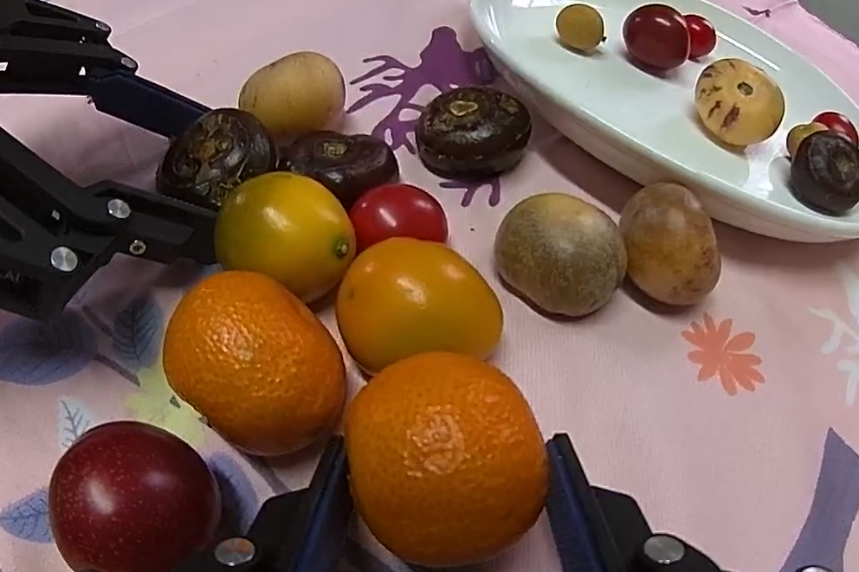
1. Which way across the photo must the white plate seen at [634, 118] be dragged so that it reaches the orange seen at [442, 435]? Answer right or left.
left
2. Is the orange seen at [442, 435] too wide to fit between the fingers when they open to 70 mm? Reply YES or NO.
NO
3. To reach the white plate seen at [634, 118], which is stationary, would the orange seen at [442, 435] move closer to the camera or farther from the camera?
farther
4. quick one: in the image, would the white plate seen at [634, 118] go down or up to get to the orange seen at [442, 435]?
down
